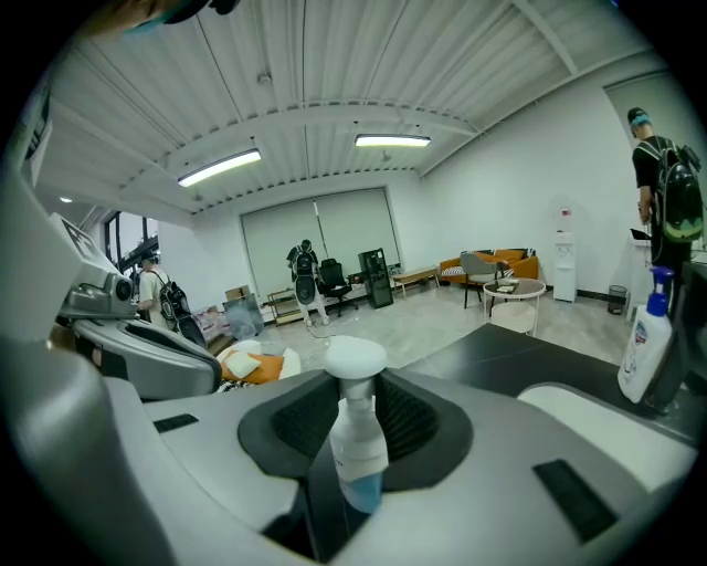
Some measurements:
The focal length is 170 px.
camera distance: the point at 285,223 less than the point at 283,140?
no
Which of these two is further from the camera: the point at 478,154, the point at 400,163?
The farther one is the point at 400,163.
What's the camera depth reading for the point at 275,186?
It's about 3.20 metres away.
